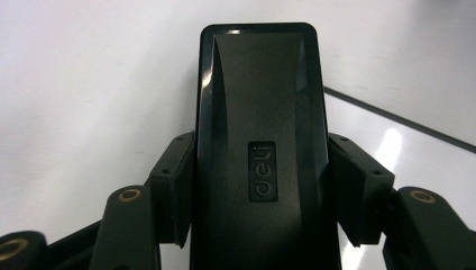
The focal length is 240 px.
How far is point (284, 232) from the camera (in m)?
0.074
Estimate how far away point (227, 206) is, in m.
0.077
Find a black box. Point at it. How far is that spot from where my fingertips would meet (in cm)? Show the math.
Where the fingertips would meet: pixel (258, 151), depth: about 11.4 cm
Black box: pixel (261, 146), depth: about 8.1 cm
Forward = object depth - fingertip depth = 8.1 - 11.4 = -3.3 cm
Right of the fingertips: about -0.2 cm
Down from the fingertips: about -0.4 cm
Total distance = sqrt(forward^2 + right^2 + down^2) = sqrt((-3.3)^2 + (-0.2)^2 + (-0.4)^2) = 3.3 cm
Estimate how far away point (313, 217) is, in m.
0.076
